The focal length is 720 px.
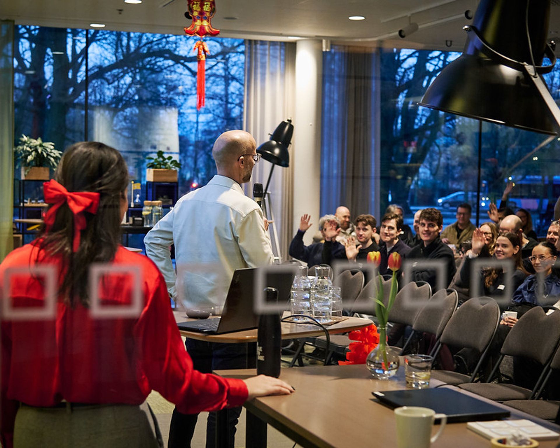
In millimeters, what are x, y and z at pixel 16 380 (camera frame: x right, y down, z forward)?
(-631, 376, 1715)

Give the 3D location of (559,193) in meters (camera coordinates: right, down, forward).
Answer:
(1.78, -0.19, 4.56)

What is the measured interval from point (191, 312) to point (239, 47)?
49.5 inches

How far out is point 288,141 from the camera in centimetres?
357

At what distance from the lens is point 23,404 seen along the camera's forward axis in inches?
67.6

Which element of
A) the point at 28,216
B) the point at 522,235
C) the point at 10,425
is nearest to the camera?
the point at 10,425

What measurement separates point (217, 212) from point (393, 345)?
5.38ft

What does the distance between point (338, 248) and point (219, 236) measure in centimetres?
114

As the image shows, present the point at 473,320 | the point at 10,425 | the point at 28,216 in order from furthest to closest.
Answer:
1. the point at 473,320
2. the point at 28,216
3. the point at 10,425

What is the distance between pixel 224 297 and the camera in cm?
326

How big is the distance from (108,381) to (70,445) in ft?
0.57

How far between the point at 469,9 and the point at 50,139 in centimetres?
247

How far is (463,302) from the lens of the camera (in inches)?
174

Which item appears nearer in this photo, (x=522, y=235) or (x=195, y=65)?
(x=195, y=65)

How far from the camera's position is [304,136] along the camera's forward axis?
12.1 ft

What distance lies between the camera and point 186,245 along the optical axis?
321cm

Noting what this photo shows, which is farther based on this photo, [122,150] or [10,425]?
[122,150]

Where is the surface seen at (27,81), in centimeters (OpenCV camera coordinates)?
(-107, -61, 305)

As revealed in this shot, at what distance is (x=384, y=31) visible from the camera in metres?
3.99

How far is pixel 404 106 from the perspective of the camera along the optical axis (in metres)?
4.21

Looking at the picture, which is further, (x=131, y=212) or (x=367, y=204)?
(x=367, y=204)

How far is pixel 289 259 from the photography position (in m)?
3.61

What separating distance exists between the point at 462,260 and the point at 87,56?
2.68m
